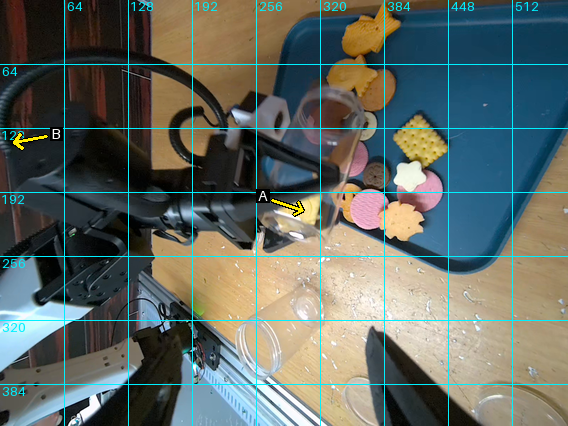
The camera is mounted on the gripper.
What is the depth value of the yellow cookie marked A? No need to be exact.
7 in
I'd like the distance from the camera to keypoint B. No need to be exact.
5 in
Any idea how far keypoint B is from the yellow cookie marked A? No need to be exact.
7 in
